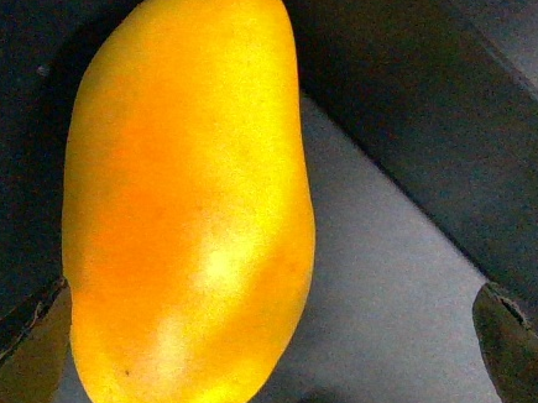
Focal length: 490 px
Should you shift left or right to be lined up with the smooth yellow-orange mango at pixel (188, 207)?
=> Left.
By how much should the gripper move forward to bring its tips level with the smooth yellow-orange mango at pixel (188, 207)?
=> 0.012 meters.
